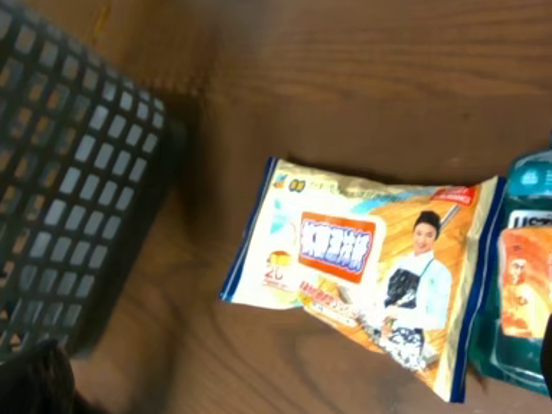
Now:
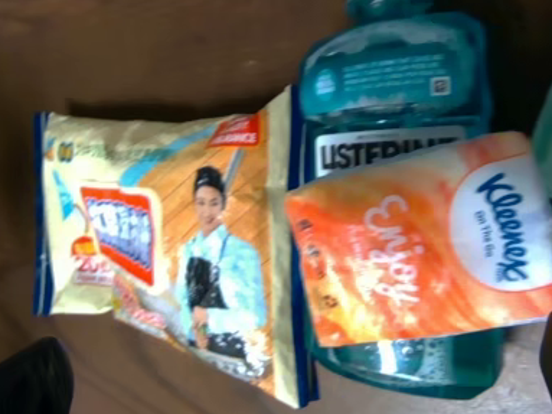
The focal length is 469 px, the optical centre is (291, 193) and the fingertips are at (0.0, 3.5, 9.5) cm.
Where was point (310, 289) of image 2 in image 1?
[507, 292]
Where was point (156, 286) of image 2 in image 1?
[362, 284]
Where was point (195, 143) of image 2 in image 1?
[420, 196]
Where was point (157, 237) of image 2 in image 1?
[375, 250]
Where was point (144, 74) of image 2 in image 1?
[362, 150]
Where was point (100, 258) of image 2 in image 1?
[291, 269]
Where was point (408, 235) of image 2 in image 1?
out of view
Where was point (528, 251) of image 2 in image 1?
out of view
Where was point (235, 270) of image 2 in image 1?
[431, 284]
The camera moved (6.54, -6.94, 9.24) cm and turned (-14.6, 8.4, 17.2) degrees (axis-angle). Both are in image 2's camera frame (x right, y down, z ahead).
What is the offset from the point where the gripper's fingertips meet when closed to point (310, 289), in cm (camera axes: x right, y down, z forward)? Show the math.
Match in image 1: (507, 292)
Lens distortion: small
Without the rotation = (507, 292) rotated by (14.6, -8.4, -17.2) degrees = (429, 116)
Disparity in y = 116 - 289 = -173 px
Pixels from centre = 116 - 193 = -77 px
Depth = (focal length * move down - pixels from centre * move ahead) / disparity = (469 * (-6.94) - (-77) * 9.24) / (-173) = (-3254.86 - (-711.48)) / (-173) = -2543.38 / (-173) = 14.7 cm
Right of the camera = (x - centre x) * depth / focal length = (310 - 291) * 14.7 / 469 = 0.6 cm
Down from the camera = (y - centre y) * depth / focal length = (289 - 193) * 14.7 / 469 = 3.0 cm
Offset = (right, down, depth) - fingertips = (0.6, 3.0, 14.7) - (0.0, 3.5, 9.5) = (0.6, -0.5, 5.2) cm
Would closing now pinch that exact spot? no
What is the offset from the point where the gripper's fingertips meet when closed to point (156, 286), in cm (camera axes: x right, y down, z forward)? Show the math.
Match in image 1: (362, 284)
Lens distortion: small
Without the rotation = (362, 284) rotated by (14.6, -8.4, -17.2) degrees = (298, 150)
Disparity in x = 298 - 156 = 142 px
Pixels from centre = 298 - 291 = 7 px
Depth = (focal length * move right - pixels from centre * move ahead) / disparity = (469 * 6.54 - 7 * 9.24) / 142 = (3067.26 - 64.68) / 142 = 3002.58 / 142 = 21.1 cm
Right of the camera = (x - centre x) * depth / focal length = (156 - 291) * 21.1 / 469 = -6.1 cm
Down from the camera = (y - centre y) * depth / focal length = (286 - 193) * 21.1 / 469 = 4.2 cm
Offset = (right, down, depth) - fingertips = (-6.1, 4.2, 21.1) - (0.0, 3.5, 9.5) = (-6.1, 0.7, 11.6) cm
Would closing now pinch that exact spot? no
